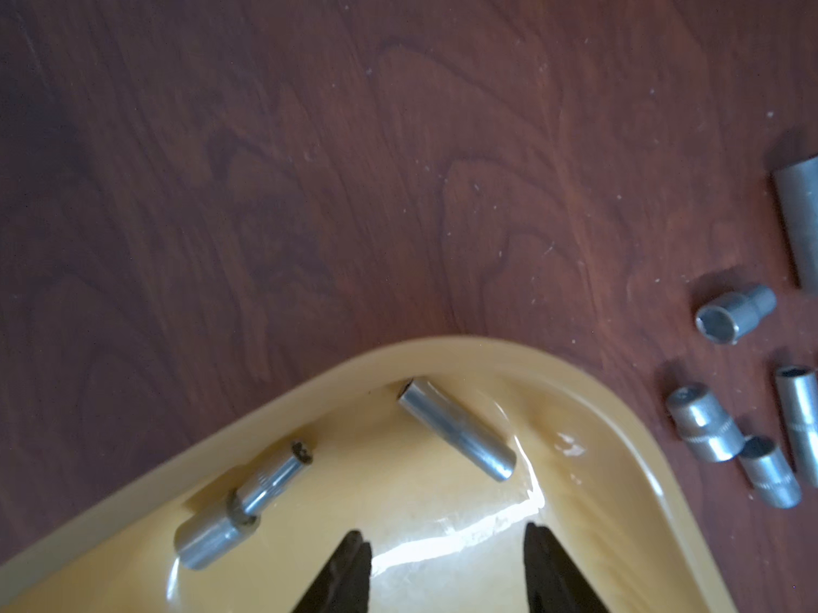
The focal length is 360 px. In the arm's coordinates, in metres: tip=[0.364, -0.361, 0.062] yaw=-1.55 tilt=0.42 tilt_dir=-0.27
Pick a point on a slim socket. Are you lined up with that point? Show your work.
Slim socket: at (796, 379)
Going straight down, the gripper lands at: (439, 462)
Gap right in the image: about 0.144 m
Gap up in the image: about 0.027 m
Image right, in the arm's axes = (cos(yaw), sin(yaw)) = (cos(-1.55), sin(-1.55)) = (0.021, -1.000)
Image up, in the arm's axes = (-sin(yaw), cos(yaw)) = (1.000, 0.021)
Move = gap right * image right + gap up * image up = 0.144 * (0.021, -1.000) + 0.027 * (1.000, 0.021) = (0.030, -0.143) m
New position = tip + move = (0.364, -0.361) + (0.030, -0.143) = (0.394, -0.504) m
Distance to move = sqrt(0.030^2 + (-0.143)^2) = 0.146 m
Lined up (within 0.02 m)? 0.146 >= 0.02, so no
